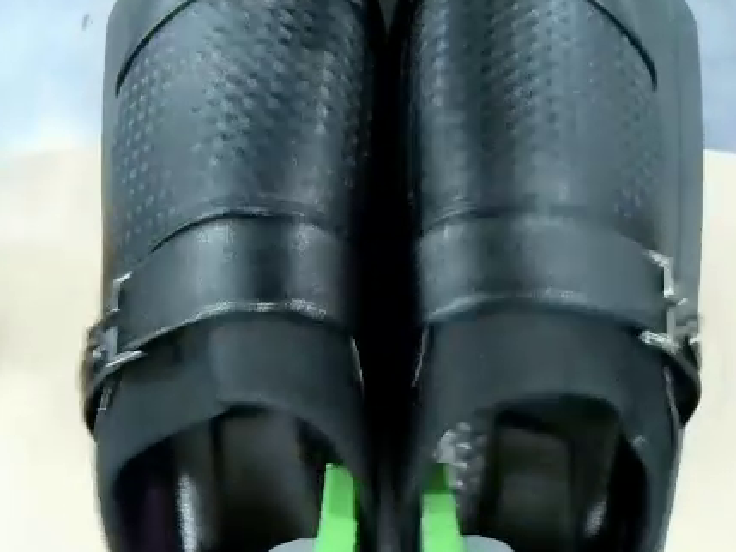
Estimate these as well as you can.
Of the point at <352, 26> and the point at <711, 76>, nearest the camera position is the point at <352, 26>.
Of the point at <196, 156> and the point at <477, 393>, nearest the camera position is the point at <477, 393>.
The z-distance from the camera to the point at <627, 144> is 137 mm.
